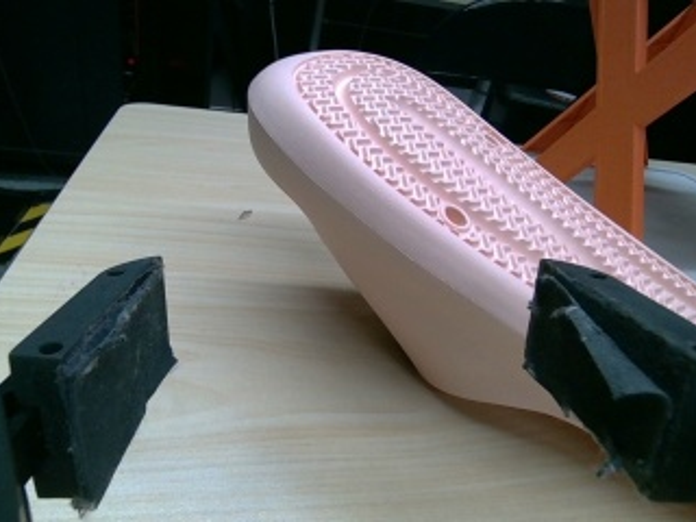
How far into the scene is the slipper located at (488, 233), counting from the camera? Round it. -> Approx. 0.15 meters.
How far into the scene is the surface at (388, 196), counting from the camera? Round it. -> Approx. 0.15 meters.
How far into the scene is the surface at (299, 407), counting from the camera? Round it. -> Approx. 0.18 meters.
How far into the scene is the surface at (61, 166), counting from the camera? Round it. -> Approx. 1.41 meters.
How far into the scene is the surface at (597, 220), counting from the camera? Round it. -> Approx. 0.19 meters.
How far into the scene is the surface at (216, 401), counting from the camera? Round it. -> Approx. 0.17 meters.
